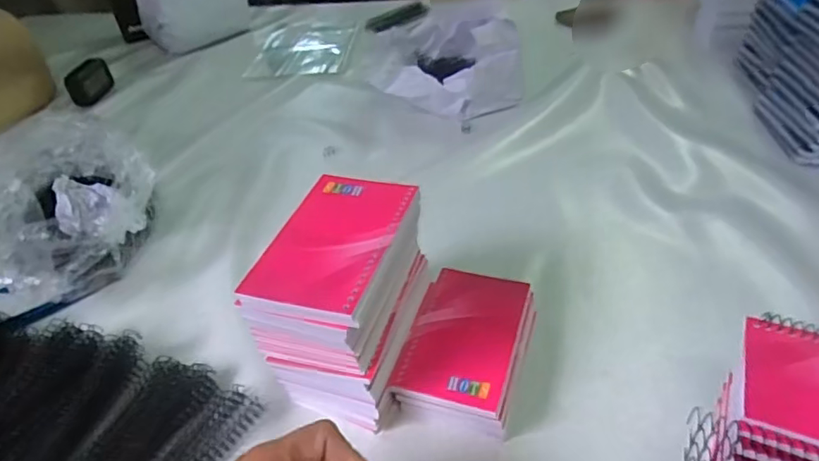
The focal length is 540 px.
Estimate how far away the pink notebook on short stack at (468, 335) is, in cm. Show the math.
Endpoints: (483, 275), (443, 406)
Physical span ≈ 10.9 cm
Span in the image = √((483 − 443)² + (406 − 275)²) = 137 px
Depth = focal length × physical span ÷ span in the image = 540 × 10.9 ÷ 137 = 43.0 cm
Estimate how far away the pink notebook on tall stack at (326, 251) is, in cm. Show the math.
Endpoints: (237, 298), (417, 187)
Physical span ≈ 14.4 cm
Span in the image = √((417 − 237)² + (298 − 187)²) = 211 px
Depth = focal length × physical span ÷ span in the image = 540 × 14.4 ÷ 211 = 36.9 cm
